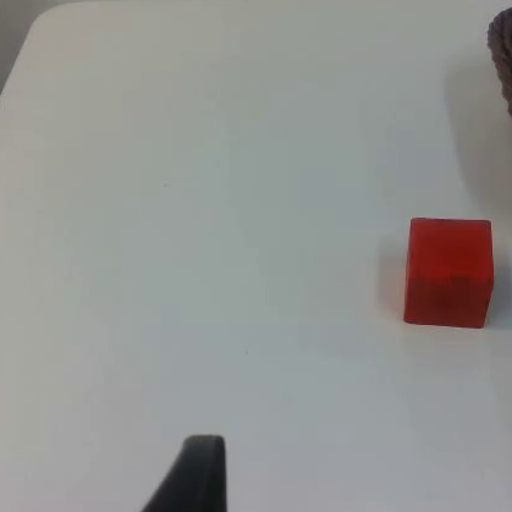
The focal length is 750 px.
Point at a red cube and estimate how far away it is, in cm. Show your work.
Pixel: (450, 279)
Edges: (447, 325), (452, 220)
Size in pixels = √((452 - 447)² + (325 - 220)²) = 105 px
True size ≈ 6.6 cm
Distance from the camera = focal length · true size / size in pixels = 750 · 6.6 / 105 = 47.1 cm
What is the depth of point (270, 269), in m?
0.520
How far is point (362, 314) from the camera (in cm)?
48.8
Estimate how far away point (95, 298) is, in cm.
51.8
